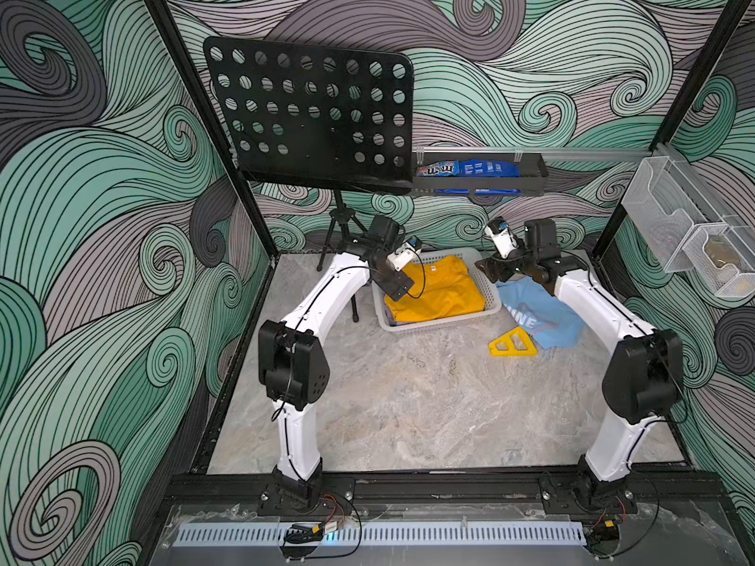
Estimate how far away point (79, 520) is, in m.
0.563
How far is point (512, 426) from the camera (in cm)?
85.3
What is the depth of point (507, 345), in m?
0.988
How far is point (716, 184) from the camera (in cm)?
78.4
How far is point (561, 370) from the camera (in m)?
0.949
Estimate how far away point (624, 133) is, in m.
0.956
